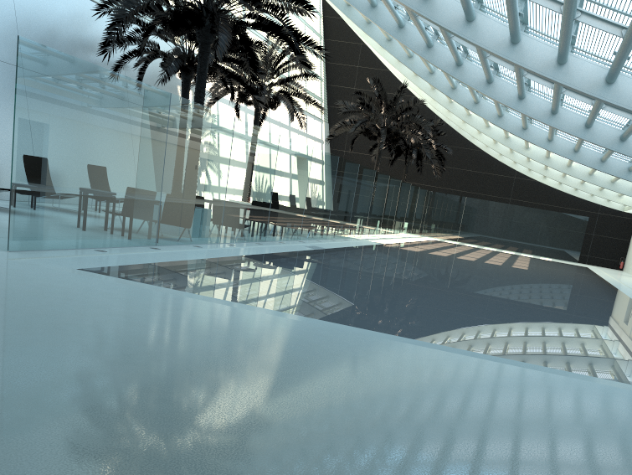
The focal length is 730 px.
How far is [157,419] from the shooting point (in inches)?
162

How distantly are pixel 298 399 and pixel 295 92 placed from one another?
2472cm

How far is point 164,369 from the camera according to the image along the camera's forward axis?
5222 millimetres

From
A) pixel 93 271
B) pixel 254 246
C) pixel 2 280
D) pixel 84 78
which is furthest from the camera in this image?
pixel 254 246

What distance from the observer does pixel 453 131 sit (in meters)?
45.5

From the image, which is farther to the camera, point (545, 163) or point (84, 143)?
point (545, 163)

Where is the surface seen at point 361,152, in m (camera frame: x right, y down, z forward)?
(2.82, -5.14, 47.17)

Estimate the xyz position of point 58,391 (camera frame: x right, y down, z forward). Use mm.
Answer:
(-1553, 918, 4356)

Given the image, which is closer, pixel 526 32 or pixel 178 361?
pixel 178 361

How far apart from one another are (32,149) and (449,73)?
13455 mm

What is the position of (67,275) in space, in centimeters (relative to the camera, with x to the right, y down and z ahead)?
(-292, 45, 878)

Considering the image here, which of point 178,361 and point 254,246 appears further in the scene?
point 254,246

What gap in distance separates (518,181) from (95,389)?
4231 cm

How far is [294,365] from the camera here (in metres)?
5.97

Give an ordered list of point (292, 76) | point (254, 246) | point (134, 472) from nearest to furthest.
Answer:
point (134, 472) → point (254, 246) → point (292, 76)

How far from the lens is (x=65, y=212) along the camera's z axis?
36.1 ft

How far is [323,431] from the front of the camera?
14.3 ft

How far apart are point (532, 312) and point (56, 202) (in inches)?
323

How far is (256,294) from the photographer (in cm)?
998

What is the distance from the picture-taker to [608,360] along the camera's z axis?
9.12 metres

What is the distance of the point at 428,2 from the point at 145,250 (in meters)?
7.26

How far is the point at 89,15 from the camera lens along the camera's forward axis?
2313 centimetres

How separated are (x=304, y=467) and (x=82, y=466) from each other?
1105 mm
